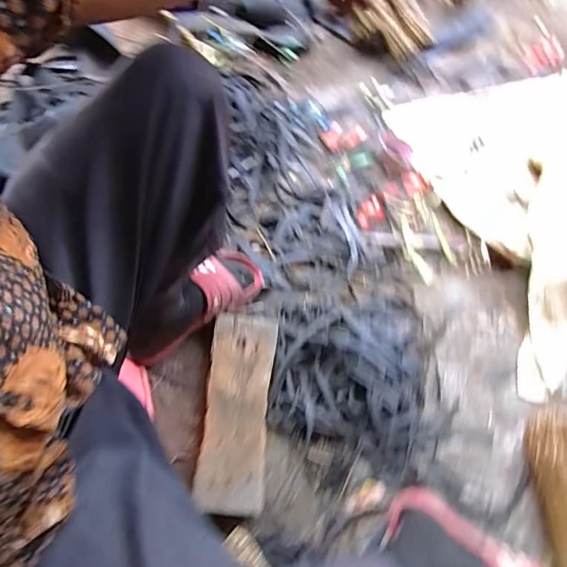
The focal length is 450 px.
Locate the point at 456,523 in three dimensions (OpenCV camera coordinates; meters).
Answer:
(0.269, 0.372, 0.703)

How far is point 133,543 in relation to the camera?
1.390 feet

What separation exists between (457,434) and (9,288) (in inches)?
27.99

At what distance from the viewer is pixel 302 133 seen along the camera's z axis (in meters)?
1.067

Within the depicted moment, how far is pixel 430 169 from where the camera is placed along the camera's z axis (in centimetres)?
105.9

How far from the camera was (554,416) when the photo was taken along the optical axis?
2.538 feet

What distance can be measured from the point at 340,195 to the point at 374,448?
21.18 inches

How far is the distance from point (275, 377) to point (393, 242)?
1.320 feet

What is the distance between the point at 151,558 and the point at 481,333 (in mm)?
664

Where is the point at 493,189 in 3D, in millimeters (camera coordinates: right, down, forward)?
(474, -213, 1029)

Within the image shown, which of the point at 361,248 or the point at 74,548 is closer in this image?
the point at 74,548

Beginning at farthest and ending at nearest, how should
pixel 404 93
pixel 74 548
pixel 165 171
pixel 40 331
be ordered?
pixel 404 93
pixel 165 171
pixel 74 548
pixel 40 331

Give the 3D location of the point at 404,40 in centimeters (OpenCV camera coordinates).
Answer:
(30.4, -61.1, 114.8)

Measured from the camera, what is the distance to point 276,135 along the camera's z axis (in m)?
1.045

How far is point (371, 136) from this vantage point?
1082mm

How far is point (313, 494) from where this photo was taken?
2.408 ft

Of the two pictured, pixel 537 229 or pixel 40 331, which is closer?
pixel 40 331

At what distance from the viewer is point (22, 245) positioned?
1.285ft

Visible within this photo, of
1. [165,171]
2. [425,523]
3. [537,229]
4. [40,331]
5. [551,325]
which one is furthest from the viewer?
[537,229]

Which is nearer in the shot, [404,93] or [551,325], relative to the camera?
[551,325]

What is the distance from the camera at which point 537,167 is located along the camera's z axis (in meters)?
1.042

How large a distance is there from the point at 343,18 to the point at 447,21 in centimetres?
32.3

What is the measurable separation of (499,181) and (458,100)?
9.68 inches
